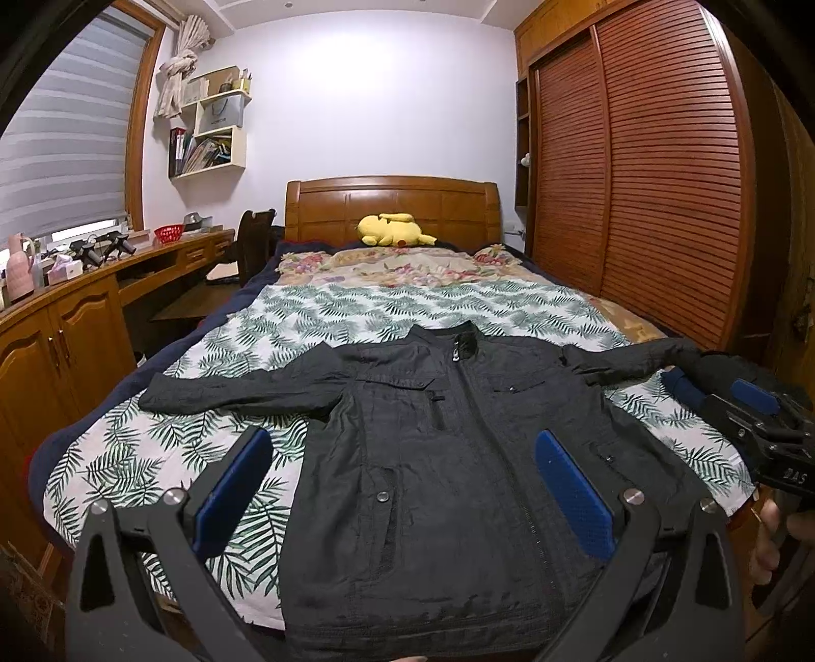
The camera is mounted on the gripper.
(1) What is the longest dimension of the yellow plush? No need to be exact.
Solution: 15 inches
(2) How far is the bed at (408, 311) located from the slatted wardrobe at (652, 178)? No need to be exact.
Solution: 40 inches
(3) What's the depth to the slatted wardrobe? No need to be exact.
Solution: 29 inches
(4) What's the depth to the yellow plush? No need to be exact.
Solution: 70 inches
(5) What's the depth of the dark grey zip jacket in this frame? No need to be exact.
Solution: 16 inches
